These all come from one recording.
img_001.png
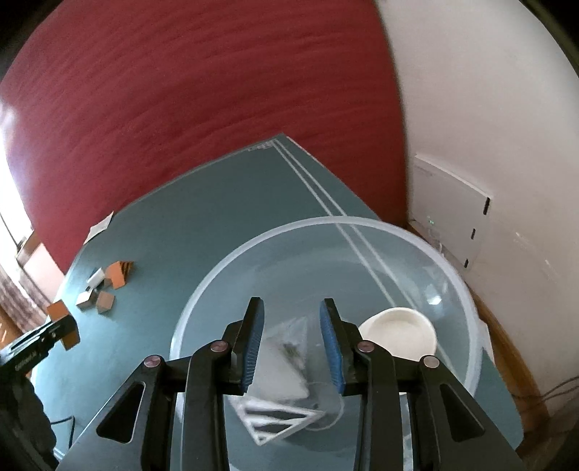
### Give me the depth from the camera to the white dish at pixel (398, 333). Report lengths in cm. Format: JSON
{"estimate_cm": 13.8}

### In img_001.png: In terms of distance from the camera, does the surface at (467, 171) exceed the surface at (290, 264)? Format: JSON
{"estimate": true}

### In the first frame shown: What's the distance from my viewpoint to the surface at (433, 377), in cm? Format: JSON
{"estimate_cm": 5.5}

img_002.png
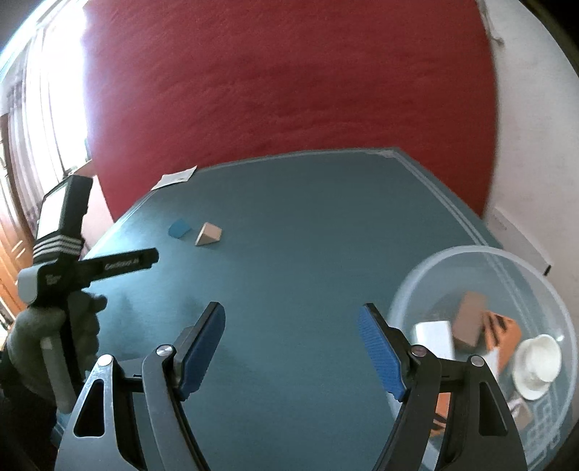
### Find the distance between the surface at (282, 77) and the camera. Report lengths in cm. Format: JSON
{"estimate_cm": 51.2}

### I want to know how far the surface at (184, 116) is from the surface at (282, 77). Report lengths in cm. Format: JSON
{"estimate_cm": 33.8}

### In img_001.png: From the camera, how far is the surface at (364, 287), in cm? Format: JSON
{"estimate_cm": 19.6}

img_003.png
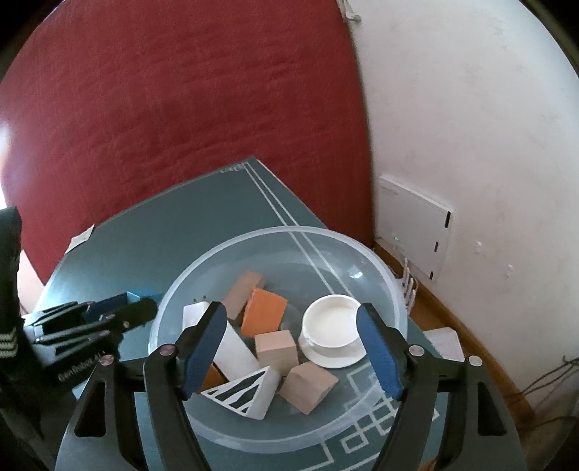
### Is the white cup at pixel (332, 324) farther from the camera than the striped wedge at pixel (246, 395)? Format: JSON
{"estimate": true}

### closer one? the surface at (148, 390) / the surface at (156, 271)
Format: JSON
{"estimate": "surface at (148, 390)"}

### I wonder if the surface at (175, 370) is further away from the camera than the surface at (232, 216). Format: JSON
{"estimate": false}

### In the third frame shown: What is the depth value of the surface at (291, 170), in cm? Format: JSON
{"estimate_cm": 82.8}

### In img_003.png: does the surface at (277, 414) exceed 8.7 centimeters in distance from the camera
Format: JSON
{"estimate": true}

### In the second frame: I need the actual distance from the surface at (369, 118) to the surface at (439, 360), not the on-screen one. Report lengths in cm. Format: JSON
{"estimate_cm": 68.6}

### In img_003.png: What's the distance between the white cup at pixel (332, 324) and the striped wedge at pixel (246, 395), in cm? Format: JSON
{"estimate_cm": 9.1}

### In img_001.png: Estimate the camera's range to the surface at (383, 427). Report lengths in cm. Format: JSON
{"estimate_cm": 4.0}

